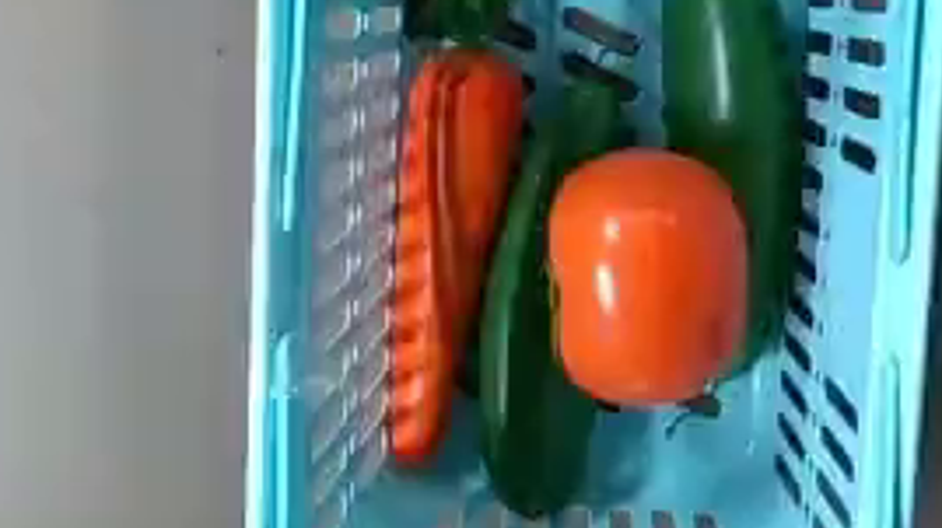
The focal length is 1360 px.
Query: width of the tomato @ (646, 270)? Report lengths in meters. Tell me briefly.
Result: The breadth of the tomato @ (646, 270) is about 0.066 m.
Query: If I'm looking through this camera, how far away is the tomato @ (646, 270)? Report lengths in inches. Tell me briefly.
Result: From where the picture was taken, the tomato @ (646, 270) is about 17.6 in away.
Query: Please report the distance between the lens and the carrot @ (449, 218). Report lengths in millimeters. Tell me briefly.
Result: Seen from the camera, the carrot @ (449, 218) lies at a depth of 508 mm.
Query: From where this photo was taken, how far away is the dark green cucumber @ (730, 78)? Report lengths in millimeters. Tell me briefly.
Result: The estimated depth of the dark green cucumber @ (730, 78) from the camera is 504 mm.
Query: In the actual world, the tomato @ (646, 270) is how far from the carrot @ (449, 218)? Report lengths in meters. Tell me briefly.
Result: The distance separating the tomato @ (646, 270) and the carrot @ (449, 218) is roughly 0.096 m.
